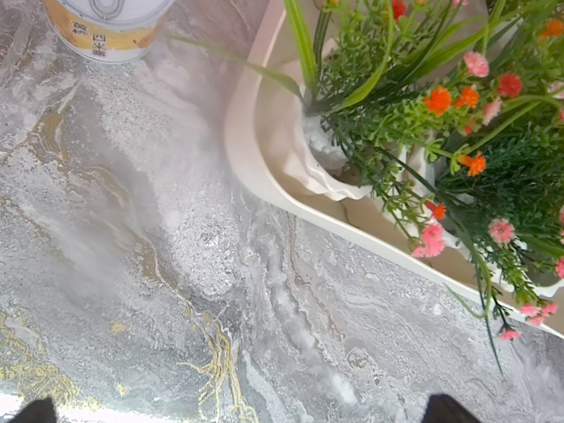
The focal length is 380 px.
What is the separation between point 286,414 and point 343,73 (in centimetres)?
24.5

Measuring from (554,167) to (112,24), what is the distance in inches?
8.87

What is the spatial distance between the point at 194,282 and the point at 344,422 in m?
0.175

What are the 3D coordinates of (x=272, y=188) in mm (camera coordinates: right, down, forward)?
(-6, -12, 213)

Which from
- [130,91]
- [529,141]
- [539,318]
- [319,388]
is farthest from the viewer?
[319,388]

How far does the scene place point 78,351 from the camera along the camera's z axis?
23.3 centimetres

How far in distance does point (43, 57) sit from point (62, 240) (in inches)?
4.15

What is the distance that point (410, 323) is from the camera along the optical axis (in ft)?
1.174

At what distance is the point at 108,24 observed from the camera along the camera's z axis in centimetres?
17.8

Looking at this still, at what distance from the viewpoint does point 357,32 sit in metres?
0.164

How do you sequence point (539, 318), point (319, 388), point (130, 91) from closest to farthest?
point (539, 318) → point (130, 91) → point (319, 388)

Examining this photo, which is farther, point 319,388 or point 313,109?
point 319,388

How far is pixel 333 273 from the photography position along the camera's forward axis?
1.043 ft

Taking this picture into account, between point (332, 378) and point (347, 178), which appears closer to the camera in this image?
point (347, 178)

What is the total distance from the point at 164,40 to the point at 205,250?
0.138m

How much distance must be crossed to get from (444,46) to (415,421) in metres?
0.314

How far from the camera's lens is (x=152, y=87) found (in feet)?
0.804

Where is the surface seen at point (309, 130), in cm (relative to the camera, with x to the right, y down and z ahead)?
(1.5, -4.5, 22.5)

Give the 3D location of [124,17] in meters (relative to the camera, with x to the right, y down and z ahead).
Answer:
(-0.080, -0.091, 0.182)

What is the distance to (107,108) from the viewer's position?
23.3 cm

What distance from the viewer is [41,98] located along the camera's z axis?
216mm

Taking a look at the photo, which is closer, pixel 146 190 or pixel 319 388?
pixel 146 190

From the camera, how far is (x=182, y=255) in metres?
0.261
